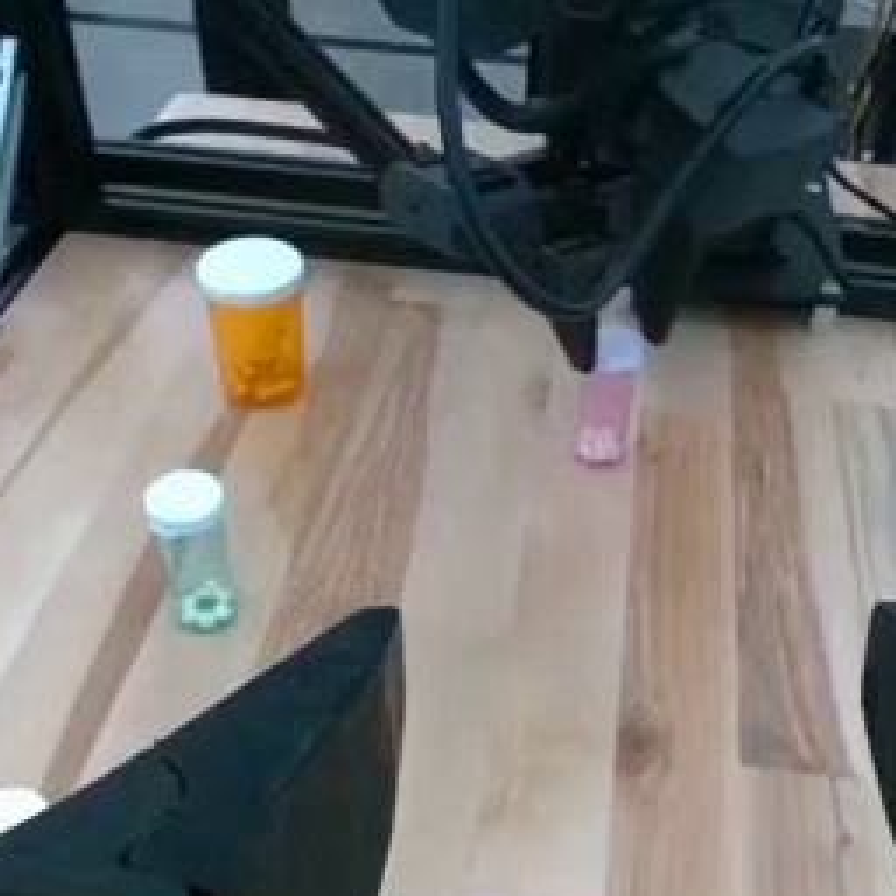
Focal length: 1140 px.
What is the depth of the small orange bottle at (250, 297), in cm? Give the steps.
True size ≈ 7.5 cm
Endpoints: (250, 239), (250, 404)
Size in the image = 404 - 239 = 165 px
Depth = focal length × true size / size in the image = 1140 × 7.5 / 165 = 51.8 cm
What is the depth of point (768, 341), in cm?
58.7
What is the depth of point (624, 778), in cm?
39.0
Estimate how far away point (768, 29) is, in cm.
49.7
